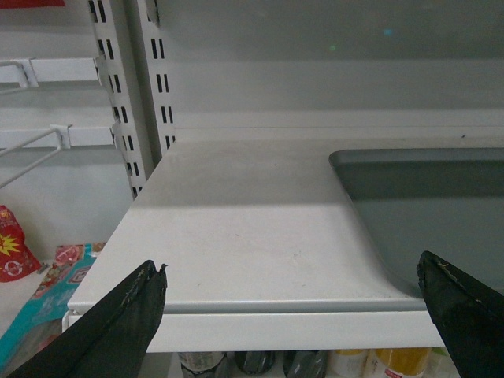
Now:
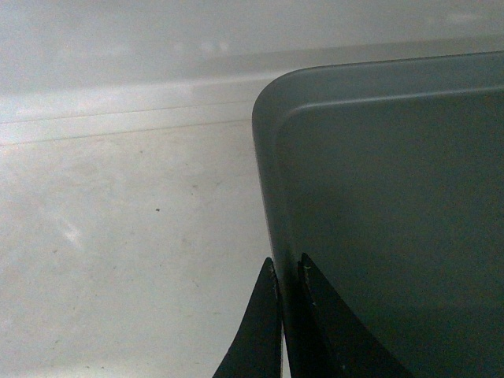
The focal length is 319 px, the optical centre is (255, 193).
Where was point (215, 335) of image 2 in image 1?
[317, 201]
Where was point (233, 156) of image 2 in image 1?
[314, 149]
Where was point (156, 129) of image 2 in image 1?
[266, 139]
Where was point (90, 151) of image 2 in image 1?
[229, 145]
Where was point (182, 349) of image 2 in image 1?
[301, 204]
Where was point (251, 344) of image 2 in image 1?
on the gripper
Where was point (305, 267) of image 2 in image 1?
on the gripper
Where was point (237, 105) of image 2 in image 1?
[315, 128]
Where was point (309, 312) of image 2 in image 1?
on the gripper
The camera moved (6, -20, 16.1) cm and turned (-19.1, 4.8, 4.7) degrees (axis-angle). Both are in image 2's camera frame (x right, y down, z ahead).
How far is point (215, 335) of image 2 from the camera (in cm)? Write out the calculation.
Same point in image 1: (317, 201)
Lens distortion: small
With the camera's turn undone = (317, 201) rotated by (19.1, -4.8, -4.7) degrees = (288, 88)
Disparity in y = 88 - 335 = -247 px
Pixels from centre = 88 - 193 = -105 px
Depth = (focal length * move down - pixels from centre * move ahead) / disparity = (319 * (-20) - (-105) * 16.1) / (-247) = (-6380 - (-1690.5)) / (-247) = -4689.5 / (-247) = 19.0 cm
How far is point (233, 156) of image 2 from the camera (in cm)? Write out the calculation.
Same point in image 1: (314, 149)
Lens distortion: small
With the camera's turn undone = (314, 149) rotated by (19.1, -4.8, -4.7) degrees = (283, 28)
Disparity in y = 28 - 156 = -128 px
Pixels from centre = 28 - 193 = -165 px
Depth = (focal length * move down - pixels from centre * move ahead) / disparity = (319 * (-20) - (-165) * 16.1) / (-128) = (-6380 - (-2656.5)) / (-128) = -3723.5 / (-128) = 29.1 cm
